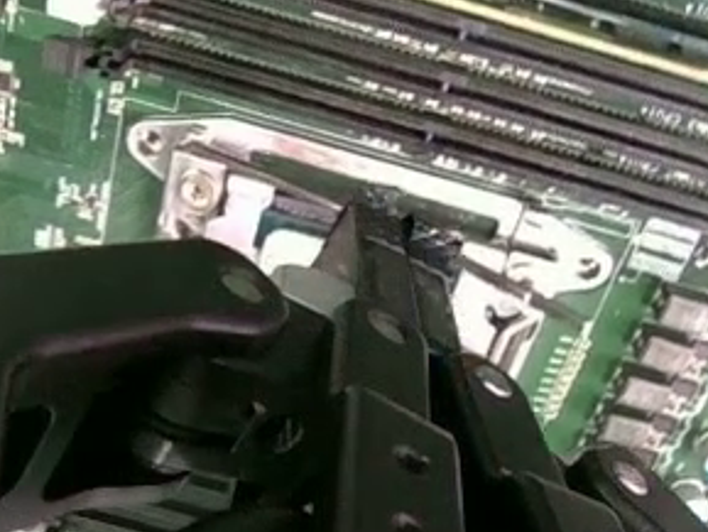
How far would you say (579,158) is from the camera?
19.4cm

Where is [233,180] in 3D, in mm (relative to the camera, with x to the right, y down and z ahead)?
(-24, -17, 195)

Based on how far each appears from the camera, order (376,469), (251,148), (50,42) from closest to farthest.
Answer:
(376,469)
(50,42)
(251,148)

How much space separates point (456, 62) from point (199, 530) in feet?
0.41

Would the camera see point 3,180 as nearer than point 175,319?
No

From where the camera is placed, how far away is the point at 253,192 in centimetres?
19.6

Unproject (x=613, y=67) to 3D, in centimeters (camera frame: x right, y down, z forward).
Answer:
(4.8, -3.6, 18.5)

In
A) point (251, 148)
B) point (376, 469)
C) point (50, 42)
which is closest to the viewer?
point (376, 469)

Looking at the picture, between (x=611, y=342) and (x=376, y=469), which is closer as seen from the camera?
(x=376, y=469)

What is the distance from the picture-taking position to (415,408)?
0.349 feet

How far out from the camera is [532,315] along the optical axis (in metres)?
0.21

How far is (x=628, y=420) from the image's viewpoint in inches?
8.43

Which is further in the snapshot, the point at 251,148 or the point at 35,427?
the point at 251,148

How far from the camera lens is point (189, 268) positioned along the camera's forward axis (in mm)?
110

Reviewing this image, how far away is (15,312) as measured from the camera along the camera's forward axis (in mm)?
88

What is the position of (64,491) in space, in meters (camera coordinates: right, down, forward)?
(-0.030, 0.023, 0.097)

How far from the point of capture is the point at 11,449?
9.1 cm

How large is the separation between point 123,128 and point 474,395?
0.11 metres

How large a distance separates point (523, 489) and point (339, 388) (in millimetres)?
21

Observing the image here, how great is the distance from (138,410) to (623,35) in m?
0.12

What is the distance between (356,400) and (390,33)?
104 millimetres

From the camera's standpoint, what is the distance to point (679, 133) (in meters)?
0.19

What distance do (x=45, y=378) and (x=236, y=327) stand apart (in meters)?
0.02
